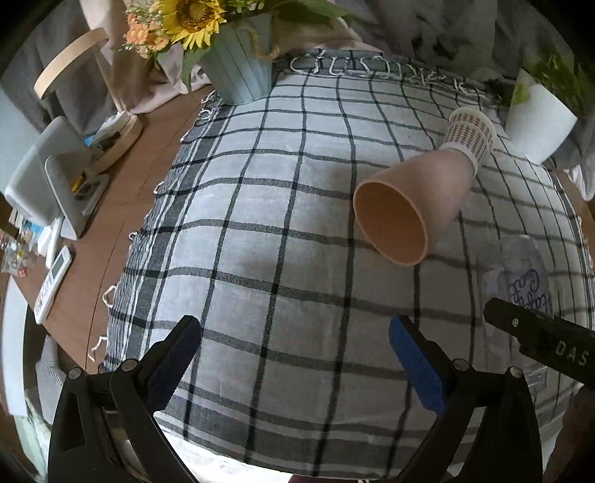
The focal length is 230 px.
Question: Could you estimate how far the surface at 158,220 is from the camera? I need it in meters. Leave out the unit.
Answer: 0.235

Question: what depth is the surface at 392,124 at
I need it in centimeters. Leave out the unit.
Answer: 26.5

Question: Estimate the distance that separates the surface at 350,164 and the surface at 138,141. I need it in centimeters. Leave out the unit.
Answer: 43.1

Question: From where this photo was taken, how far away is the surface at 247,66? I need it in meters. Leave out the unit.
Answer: 0.262

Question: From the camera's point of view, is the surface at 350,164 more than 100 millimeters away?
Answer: Yes.

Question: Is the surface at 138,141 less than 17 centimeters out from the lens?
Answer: No.

